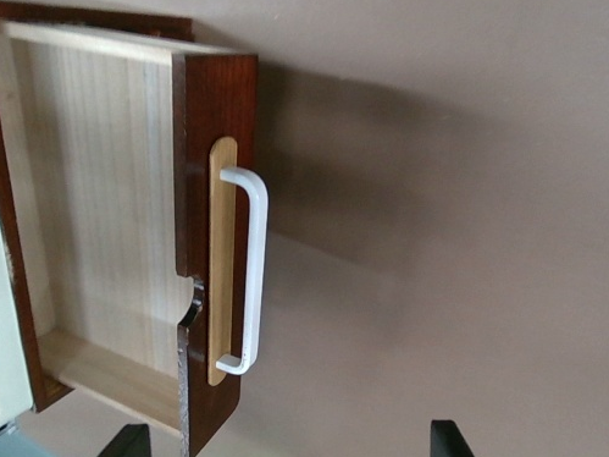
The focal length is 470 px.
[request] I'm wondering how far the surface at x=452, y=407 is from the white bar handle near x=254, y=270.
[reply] Around 27.3 cm.
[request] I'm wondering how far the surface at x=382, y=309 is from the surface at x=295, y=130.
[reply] Around 19.4 cm.
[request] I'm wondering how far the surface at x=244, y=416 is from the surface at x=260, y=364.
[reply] Around 10.3 cm.
